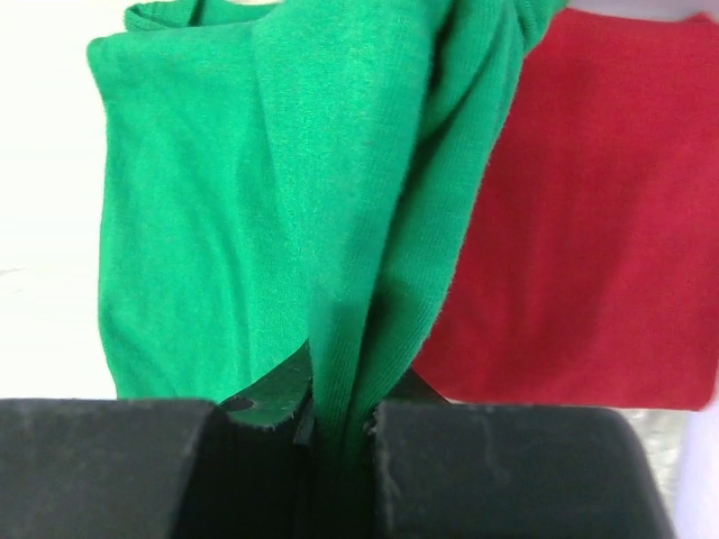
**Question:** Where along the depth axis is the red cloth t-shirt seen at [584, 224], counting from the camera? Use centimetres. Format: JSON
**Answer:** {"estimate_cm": 23.3}

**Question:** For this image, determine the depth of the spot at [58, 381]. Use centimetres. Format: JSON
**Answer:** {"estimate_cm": 23.1}

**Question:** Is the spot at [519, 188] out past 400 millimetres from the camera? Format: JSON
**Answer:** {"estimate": false}

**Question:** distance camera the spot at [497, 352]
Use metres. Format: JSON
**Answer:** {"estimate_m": 0.233}

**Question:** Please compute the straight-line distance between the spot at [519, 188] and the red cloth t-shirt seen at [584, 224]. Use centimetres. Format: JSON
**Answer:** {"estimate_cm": 4.2}

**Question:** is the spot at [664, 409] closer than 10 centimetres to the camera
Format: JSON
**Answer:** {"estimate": false}

